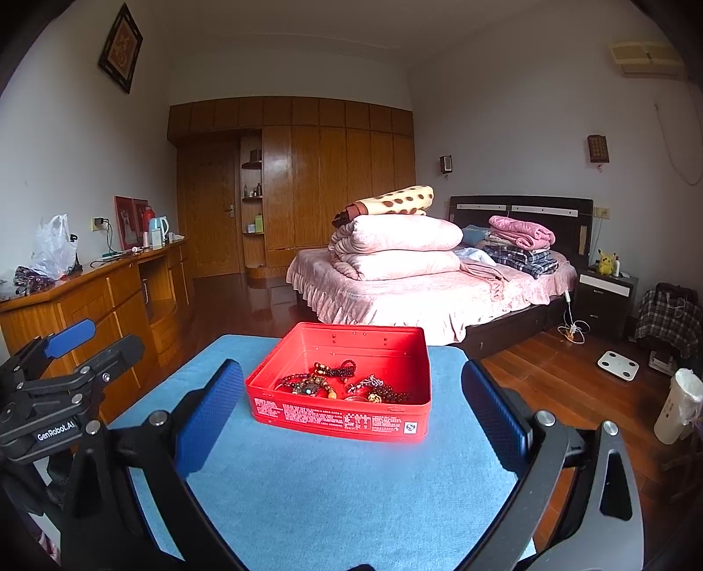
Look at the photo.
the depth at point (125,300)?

About 93.2 cm from the camera.

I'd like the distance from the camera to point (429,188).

The camera is 139.3 cm from point (429,188).

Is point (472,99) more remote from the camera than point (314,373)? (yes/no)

Yes

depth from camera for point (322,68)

Point (322,68) sits about 293.5 cm away.

